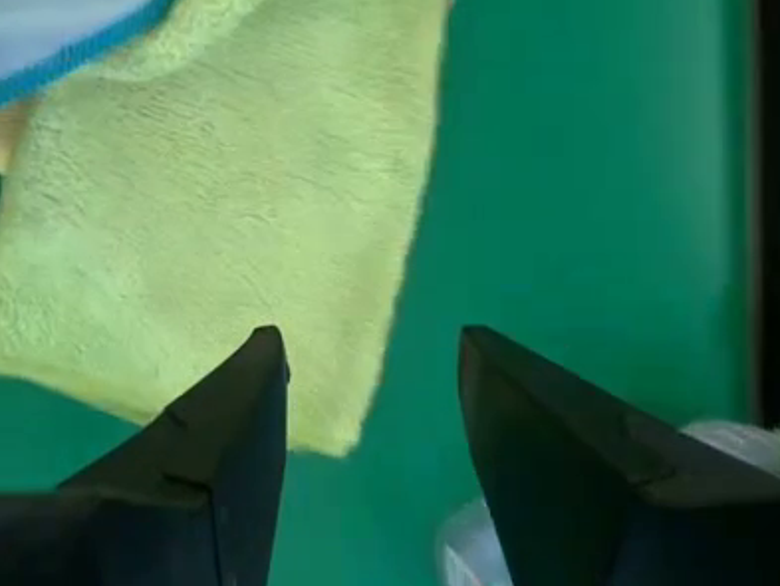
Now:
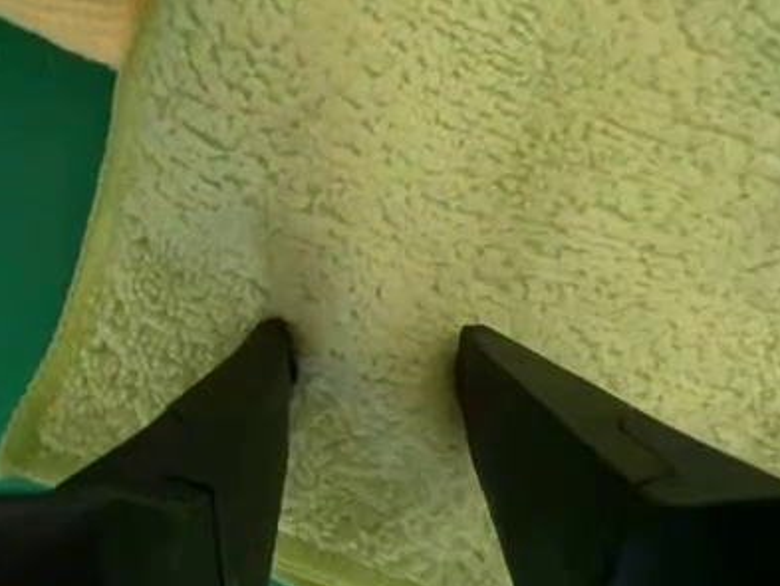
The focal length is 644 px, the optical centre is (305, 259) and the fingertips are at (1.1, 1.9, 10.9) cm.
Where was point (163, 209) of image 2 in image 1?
[25, 234]
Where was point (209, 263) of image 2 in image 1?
[50, 258]
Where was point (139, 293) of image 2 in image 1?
[15, 274]
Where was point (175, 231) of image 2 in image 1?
[31, 245]
